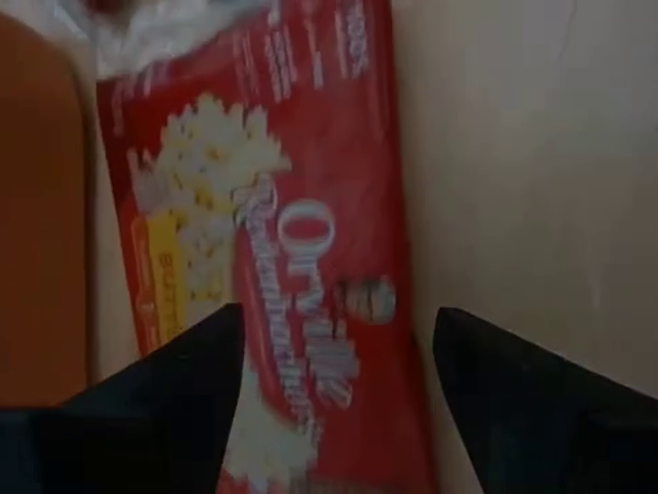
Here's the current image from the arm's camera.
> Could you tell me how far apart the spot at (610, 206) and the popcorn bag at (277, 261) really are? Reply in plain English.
The distance of the spot at (610, 206) from the popcorn bag at (277, 261) is about 0.08 metres.
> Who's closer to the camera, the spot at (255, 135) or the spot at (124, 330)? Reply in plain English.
The nearer to the camera, of the spot at (255, 135) and the spot at (124, 330), is the spot at (255, 135).
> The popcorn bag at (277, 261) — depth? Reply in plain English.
The z-distance from the camera to the popcorn bag at (277, 261) is 0.13 metres.
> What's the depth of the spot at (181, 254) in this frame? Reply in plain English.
The camera is separated from the spot at (181, 254) by 0.15 metres.
